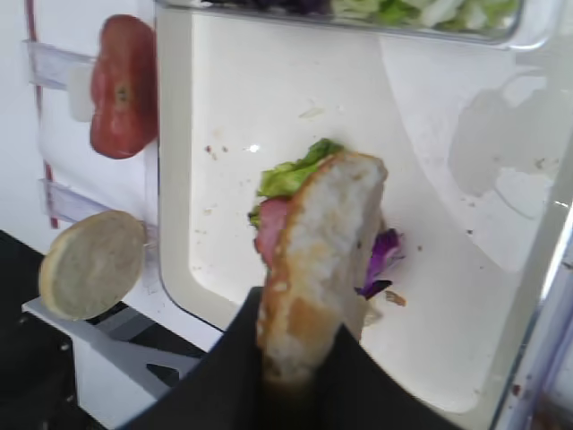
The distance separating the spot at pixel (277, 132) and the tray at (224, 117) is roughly 5 cm.
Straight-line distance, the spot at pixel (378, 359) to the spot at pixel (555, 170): 16 cm.
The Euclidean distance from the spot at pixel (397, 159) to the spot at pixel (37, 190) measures 39 cm.
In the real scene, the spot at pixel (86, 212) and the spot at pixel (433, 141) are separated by 33 cm, point to point.
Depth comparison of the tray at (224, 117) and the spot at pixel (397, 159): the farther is the tray at (224, 117).
